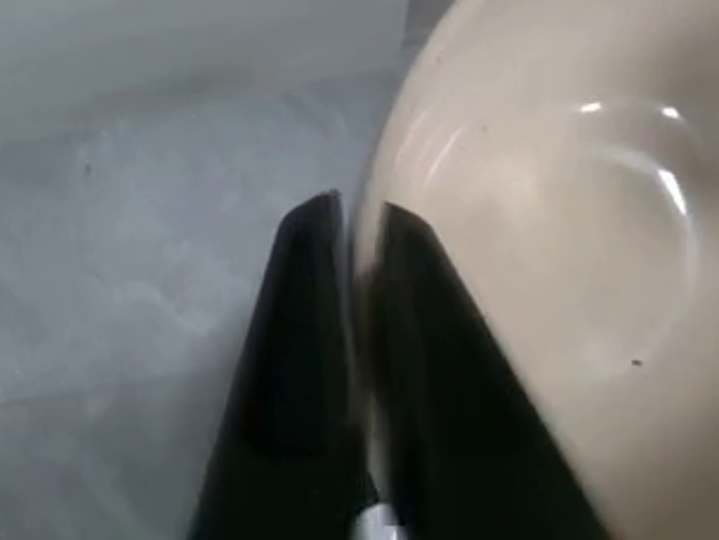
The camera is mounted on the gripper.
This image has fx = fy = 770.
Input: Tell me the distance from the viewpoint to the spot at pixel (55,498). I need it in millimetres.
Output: 675 millimetres
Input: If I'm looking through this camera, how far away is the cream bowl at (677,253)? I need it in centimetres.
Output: 18.0 centimetres
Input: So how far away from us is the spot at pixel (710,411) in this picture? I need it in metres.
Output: 0.175 metres
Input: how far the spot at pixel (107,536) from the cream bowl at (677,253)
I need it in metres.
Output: 0.627 metres
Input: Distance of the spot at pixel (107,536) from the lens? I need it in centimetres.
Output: 67.4 centimetres
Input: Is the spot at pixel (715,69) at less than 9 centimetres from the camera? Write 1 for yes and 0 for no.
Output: 0
